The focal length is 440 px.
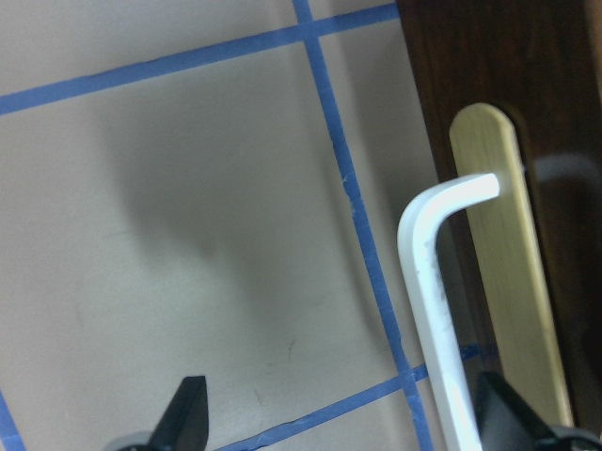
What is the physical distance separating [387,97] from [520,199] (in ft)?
0.448

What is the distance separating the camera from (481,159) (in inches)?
7.48

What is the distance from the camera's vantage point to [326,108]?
276mm

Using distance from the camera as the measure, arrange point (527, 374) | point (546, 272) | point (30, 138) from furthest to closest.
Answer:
point (30, 138) → point (527, 374) → point (546, 272)

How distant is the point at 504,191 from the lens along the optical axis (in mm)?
180

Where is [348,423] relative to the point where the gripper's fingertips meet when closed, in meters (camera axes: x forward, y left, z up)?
(0.137, -0.018, -0.076)

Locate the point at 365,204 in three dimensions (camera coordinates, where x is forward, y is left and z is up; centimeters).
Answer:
(28.7, -4.1, 1.5)

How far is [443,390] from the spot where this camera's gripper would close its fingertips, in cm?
7.0

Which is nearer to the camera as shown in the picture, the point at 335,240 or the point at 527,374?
the point at 527,374

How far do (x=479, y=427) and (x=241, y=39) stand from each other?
234 mm

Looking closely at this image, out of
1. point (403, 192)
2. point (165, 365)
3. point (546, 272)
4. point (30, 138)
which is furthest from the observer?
point (403, 192)

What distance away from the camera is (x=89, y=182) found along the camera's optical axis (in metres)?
0.250

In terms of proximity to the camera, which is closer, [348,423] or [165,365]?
[165,365]

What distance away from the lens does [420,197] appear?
0.624 ft

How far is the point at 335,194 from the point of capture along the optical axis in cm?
28.2

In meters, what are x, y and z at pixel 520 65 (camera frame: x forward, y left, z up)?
(0.165, -0.082, 0.062)

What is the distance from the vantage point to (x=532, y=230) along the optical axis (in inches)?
6.89

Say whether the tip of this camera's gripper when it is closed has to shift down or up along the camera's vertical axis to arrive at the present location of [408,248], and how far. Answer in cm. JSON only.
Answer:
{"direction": "up", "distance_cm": 4.8}

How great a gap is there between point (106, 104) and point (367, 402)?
9.89 inches

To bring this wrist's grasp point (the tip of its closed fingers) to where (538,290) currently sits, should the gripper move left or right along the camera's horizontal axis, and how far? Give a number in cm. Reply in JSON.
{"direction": "right", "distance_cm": 8.4}

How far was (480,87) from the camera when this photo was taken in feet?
0.627

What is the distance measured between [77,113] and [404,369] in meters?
0.263

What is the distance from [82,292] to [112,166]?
76 mm

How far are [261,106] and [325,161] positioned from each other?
5.3cm

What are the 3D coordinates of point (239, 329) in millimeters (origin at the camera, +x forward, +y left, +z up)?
(276, 40, -65)

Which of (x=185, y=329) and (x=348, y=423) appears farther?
(x=348, y=423)

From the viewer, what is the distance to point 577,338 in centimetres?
17.0
